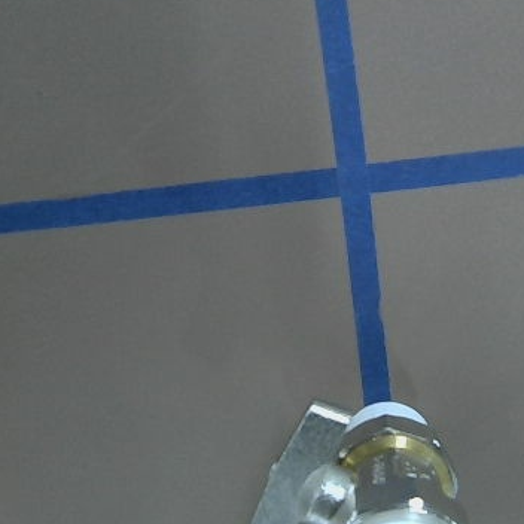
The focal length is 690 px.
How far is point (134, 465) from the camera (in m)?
0.257
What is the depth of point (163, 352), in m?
0.246
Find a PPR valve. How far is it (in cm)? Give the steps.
Location: (368, 477)
Edges: (252, 523), (466, 523)
Span in the image = 466 - 252 = 214 px
Physical span ~ 6.4 cm
Depth = focal length * physical span / span in the image = 690 * 6.4 / 214 = 20.6 cm
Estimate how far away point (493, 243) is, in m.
0.236
